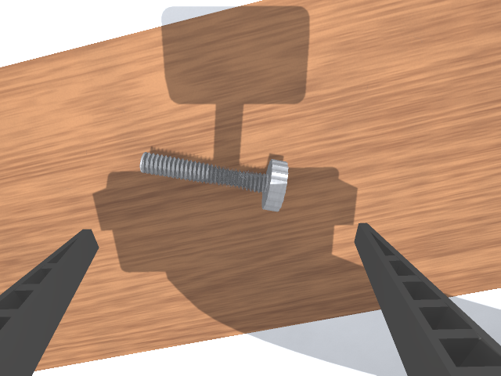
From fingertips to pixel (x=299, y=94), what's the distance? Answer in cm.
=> ~9.2 cm
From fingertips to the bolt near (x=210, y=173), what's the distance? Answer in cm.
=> ~5.0 cm
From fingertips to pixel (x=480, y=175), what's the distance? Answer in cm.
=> ~16.6 cm
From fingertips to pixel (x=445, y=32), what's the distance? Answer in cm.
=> ~15.4 cm
